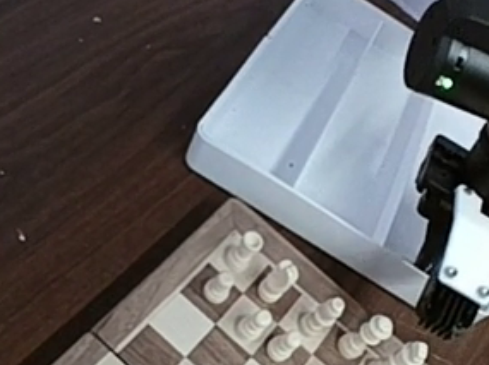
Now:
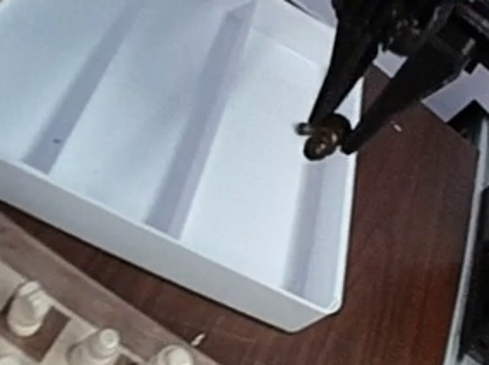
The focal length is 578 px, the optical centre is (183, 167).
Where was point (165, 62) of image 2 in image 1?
[371, 110]
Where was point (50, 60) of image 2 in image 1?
[285, 101]
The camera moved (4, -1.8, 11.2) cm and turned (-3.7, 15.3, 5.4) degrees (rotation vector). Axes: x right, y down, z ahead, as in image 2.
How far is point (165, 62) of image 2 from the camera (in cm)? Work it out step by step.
Match in image 1: (371, 110)
Lens distortion: too large to triangulate
Depth ≈ 43.4 cm
